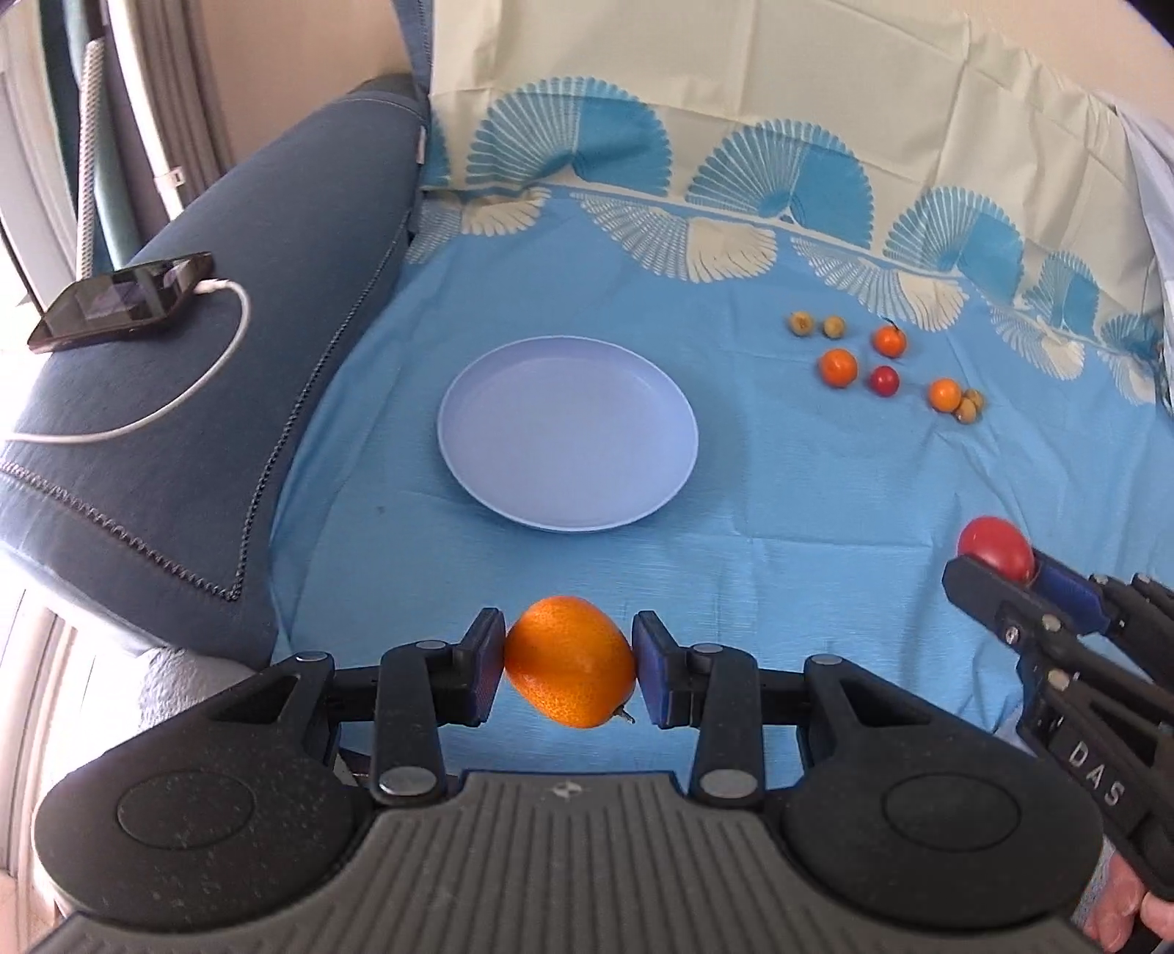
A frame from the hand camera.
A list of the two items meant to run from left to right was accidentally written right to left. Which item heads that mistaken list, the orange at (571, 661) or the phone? the orange
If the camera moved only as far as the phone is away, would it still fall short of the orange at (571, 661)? no
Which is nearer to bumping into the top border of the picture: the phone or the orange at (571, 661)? the phone
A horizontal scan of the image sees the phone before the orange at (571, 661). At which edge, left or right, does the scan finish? right
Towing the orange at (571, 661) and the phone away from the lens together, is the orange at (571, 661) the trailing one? yes
